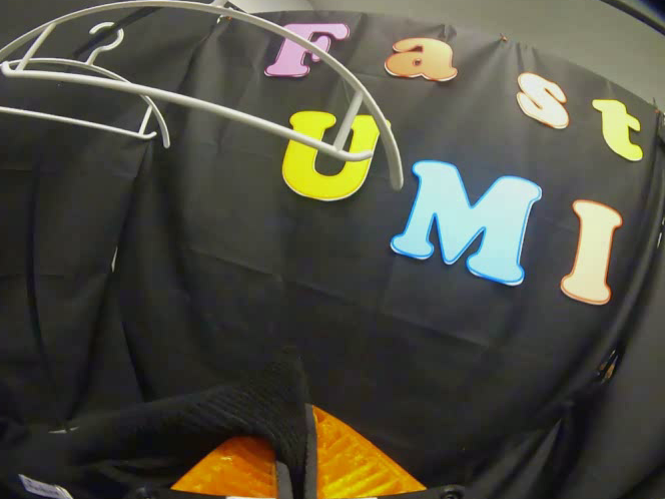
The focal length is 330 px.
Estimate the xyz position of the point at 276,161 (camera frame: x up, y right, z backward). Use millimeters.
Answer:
(299, -160, -916)

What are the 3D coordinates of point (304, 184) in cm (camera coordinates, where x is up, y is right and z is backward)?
(20.8, -7.5, -88.8)

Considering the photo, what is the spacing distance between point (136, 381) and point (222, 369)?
42.0 centimetres

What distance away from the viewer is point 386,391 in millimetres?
743

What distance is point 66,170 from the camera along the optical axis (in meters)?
0.74

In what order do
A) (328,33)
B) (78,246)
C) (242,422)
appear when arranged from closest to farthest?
(242,422)
(78,246)
(328,33)

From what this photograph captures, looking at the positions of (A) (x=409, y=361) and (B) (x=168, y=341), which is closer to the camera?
(A) (x=409, y=361)

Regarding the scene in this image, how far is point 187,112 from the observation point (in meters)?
0.96

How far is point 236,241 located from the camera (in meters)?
0.90

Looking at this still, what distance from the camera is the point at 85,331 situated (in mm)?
813

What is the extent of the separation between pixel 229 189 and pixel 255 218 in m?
0.15

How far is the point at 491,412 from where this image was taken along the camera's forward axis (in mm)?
664

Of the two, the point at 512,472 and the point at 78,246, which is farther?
the point at 78,246

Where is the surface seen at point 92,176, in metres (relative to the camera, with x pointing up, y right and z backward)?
(0.295, -0.780, -0.820)

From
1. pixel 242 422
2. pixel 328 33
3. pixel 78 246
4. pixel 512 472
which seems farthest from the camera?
pixel 328 33

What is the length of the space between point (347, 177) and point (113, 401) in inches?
47.13

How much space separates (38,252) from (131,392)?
673mm

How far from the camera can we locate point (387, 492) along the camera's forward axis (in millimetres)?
65

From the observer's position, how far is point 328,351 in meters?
0.80

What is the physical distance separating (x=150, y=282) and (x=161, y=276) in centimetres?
5.4

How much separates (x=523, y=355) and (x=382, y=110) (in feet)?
2.82

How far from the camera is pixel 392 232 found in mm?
813

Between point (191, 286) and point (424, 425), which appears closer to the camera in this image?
point (424, 425)
